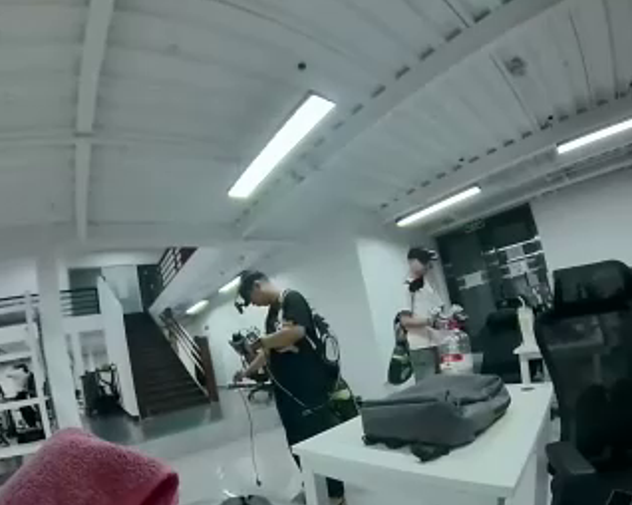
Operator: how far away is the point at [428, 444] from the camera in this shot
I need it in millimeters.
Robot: 607 mm
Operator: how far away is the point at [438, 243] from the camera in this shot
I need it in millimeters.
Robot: 5764 mm
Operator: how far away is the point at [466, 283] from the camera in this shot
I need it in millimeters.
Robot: 5361 mm
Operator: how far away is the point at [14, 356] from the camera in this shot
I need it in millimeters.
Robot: 1631 mm
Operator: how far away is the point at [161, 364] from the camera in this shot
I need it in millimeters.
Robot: 4702 mm
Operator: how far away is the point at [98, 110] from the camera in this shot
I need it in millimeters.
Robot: 1778 mm
